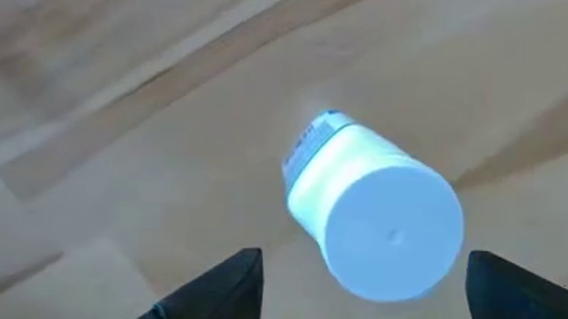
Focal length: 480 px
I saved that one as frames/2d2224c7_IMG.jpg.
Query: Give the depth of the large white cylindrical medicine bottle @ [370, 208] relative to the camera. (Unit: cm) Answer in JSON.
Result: {"result_cm": 12.3}
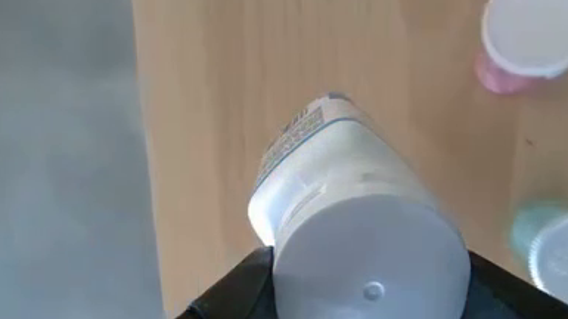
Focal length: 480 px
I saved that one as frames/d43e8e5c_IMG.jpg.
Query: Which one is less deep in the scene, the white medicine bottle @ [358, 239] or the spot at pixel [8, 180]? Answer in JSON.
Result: {"result": "white medicine bottle @ [358, 239]"}
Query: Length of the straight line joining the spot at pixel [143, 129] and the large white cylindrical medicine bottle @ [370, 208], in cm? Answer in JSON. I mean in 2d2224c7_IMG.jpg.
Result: {"result_cm": 12.3}
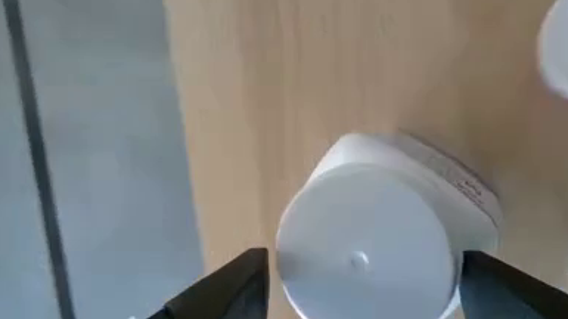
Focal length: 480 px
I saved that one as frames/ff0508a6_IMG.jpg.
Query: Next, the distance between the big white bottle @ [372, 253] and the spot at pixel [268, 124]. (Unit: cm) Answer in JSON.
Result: {"result_cm": 10.5}
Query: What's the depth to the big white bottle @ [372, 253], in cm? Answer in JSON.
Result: {"result_cm": 9.7}
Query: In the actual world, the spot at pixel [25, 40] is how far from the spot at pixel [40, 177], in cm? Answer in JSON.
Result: {"result_cm": 32.4}
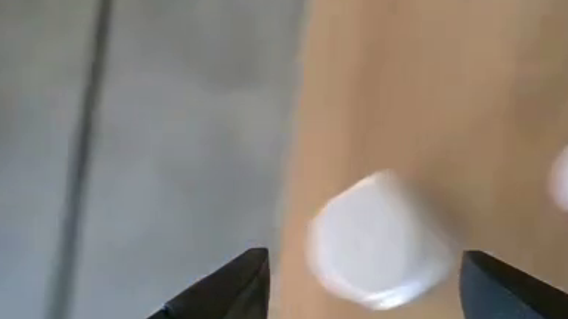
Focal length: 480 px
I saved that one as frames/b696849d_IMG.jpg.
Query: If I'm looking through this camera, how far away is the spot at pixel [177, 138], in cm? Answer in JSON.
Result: {"result_cm": 153.9}
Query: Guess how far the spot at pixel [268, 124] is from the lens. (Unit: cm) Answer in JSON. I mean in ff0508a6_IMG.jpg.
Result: {"result_cm": 19.4}
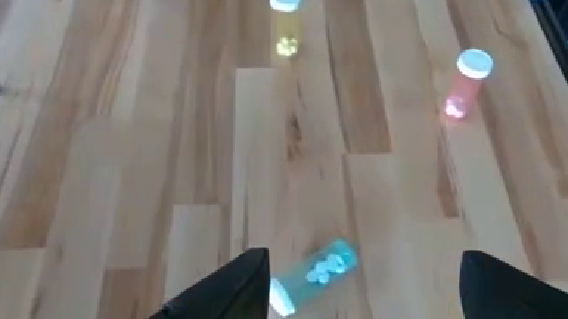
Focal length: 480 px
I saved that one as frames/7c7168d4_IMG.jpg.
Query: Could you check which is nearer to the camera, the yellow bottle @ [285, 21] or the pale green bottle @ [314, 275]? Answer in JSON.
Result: {"result": "pale green bottle"}
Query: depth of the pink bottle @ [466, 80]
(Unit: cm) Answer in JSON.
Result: {"result_cm": 37.6}
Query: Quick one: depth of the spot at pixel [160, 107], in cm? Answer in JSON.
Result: {"result_cm": 43.3}
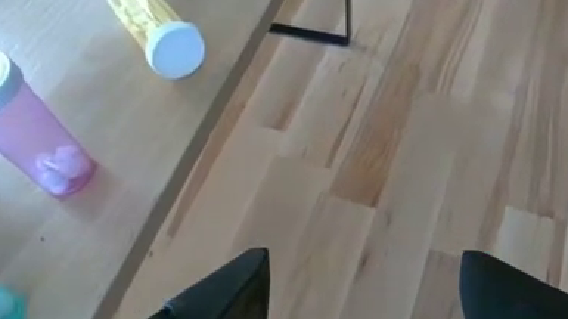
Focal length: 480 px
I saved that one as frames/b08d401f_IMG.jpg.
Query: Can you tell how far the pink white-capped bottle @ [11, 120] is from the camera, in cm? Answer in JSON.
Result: {"result_cm": 17.4}
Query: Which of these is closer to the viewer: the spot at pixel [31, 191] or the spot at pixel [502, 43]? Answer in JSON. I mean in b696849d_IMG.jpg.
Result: {"result": "spot at pixel [502, 43]"}
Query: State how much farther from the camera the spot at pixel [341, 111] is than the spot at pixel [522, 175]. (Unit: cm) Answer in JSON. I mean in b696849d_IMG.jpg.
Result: {"result_cm": 4.7}
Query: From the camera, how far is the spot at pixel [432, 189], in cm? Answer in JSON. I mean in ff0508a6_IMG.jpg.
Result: {"result_cm": 10.5}
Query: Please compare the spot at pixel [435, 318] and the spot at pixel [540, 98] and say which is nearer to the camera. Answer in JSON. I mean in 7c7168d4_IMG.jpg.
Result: {"result": "spot at pixel [435, 318]"}
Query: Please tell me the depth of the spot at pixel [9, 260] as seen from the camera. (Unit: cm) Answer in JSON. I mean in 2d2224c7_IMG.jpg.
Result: {"result_cm": 22.1}
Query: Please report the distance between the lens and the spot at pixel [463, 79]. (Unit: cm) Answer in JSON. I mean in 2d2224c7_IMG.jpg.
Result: {"result_cm": 20.9}
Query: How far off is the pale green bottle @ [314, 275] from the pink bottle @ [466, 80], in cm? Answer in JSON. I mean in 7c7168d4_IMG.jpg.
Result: {"result_cm": 19.7}
